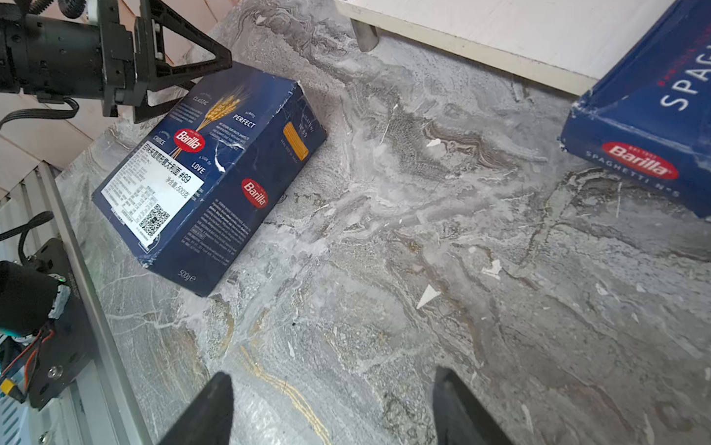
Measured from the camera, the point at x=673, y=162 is 0.151 meters away.
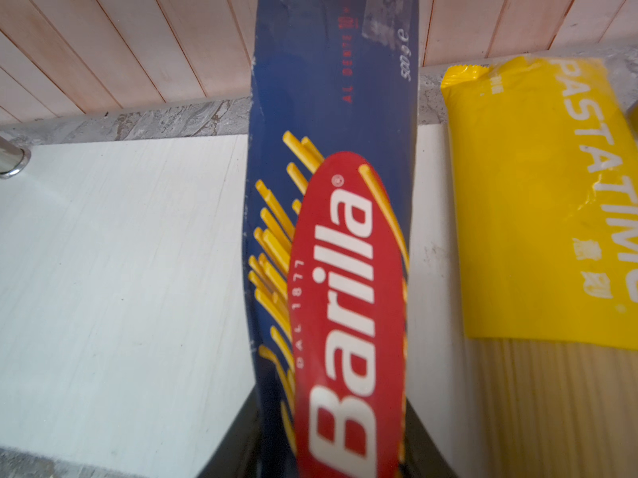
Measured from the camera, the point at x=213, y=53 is 0.323 meters away.
